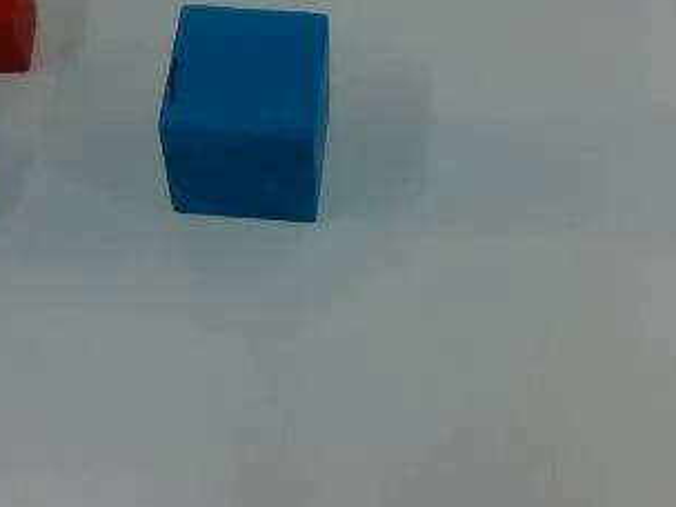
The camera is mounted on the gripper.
Would you say the spot at pixel (368, 485) lies more than 200 millimeters from where the camera is? Return a boolean. Answer: True
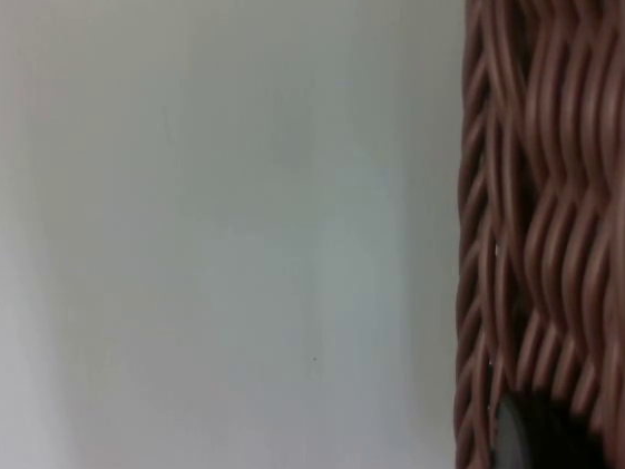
Would you say the spot at pixel (183, 287) lies more than 100 millimeters from where the camera is? Return a boolean. Answer: True
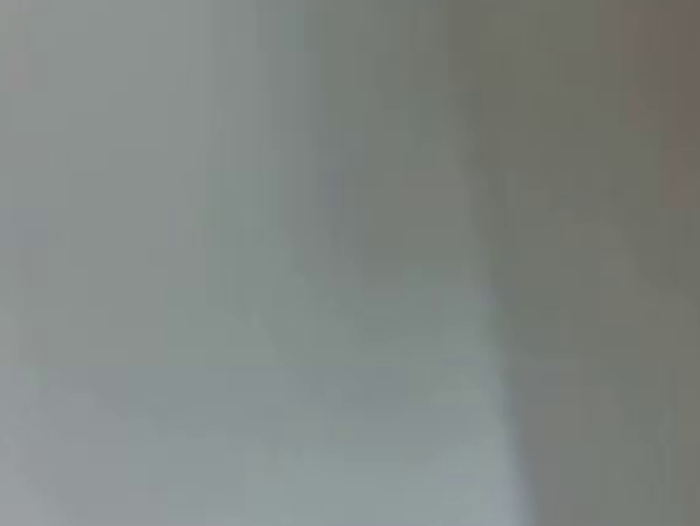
Would you say the spot at pixel (45, 104) lies more than 400 millimeters from where the camera is? Return a boolean. Answer: False
